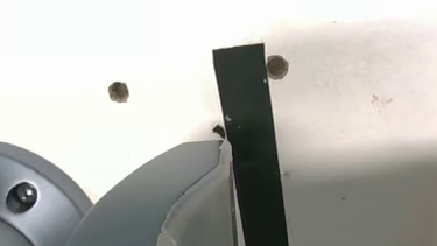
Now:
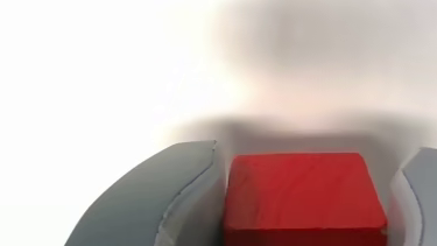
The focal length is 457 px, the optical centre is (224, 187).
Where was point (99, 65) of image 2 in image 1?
out of view
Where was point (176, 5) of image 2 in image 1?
out of view
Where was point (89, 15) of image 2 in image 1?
out of view
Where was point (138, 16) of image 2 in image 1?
out of view
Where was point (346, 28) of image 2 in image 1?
out of view
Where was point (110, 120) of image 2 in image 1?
out of view
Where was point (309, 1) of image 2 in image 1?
out of view
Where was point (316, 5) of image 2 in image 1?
out of view
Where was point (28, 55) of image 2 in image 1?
out of view
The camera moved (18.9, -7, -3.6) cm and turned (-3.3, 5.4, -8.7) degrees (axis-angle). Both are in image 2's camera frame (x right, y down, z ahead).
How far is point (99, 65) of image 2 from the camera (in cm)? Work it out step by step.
Match in image 1: out of view, so can't triangulate
Depth ≈ 16.8 cm
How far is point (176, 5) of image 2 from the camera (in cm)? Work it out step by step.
Match in image 1: out of view, so can't triangulate
Depth ≈ 15.6 cm
